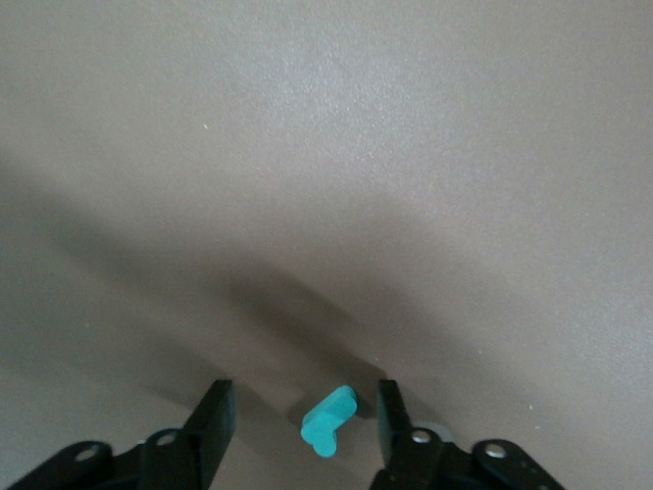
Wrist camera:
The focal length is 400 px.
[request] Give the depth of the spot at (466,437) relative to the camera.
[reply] 15.7 cm
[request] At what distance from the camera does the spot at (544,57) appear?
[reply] 13.6 cm
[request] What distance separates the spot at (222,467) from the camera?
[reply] 16.0 cm
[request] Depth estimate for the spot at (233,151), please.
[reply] 14.1 cm
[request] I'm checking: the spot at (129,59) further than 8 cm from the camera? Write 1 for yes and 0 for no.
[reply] 1
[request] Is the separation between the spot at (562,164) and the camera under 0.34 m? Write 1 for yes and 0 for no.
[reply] 1
